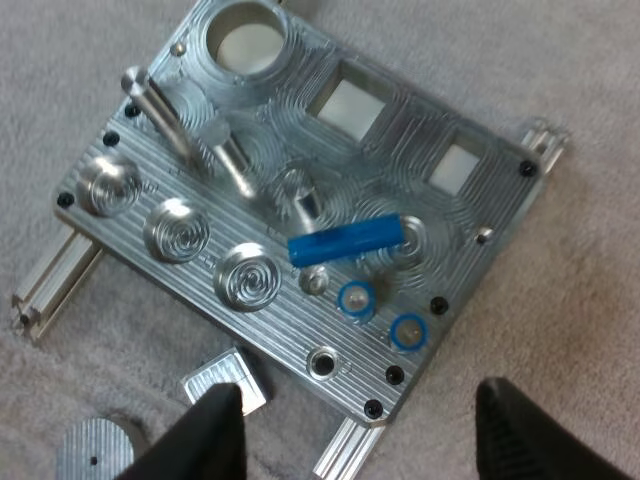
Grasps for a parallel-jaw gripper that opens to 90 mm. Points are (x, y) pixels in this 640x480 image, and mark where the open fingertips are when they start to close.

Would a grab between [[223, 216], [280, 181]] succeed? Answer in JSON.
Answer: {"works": false, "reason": "misses"}

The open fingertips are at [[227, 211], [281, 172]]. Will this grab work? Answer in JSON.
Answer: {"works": false, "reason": "misses"}

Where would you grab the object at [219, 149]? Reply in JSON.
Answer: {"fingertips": [[201, 171], [256, 135]]}

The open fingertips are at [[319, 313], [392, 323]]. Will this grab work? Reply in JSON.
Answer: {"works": true}

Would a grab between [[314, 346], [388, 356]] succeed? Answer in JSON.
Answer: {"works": false, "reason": "slips"}

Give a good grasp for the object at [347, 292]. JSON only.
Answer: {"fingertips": [[322, 315], [393, 293]]}

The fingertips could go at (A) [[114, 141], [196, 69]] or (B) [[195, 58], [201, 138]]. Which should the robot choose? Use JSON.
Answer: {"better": "A", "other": "misses"}

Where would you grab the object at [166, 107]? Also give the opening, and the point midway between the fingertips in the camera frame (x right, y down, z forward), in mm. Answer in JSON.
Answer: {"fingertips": [[124, 114], [186, 94]], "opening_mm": 39, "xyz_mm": [-102, -86, 364]}

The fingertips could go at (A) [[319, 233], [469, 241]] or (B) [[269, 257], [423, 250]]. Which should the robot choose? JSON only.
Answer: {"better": "B", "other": "finger_hits_object"}

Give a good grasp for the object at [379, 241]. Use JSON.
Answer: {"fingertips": [[274, 252], [417, 236]]}

